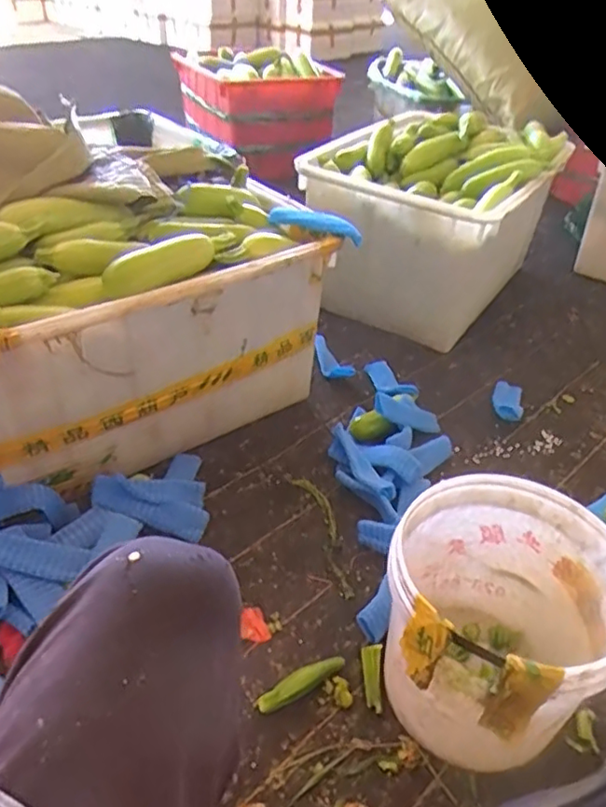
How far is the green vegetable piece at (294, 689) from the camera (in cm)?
78.1
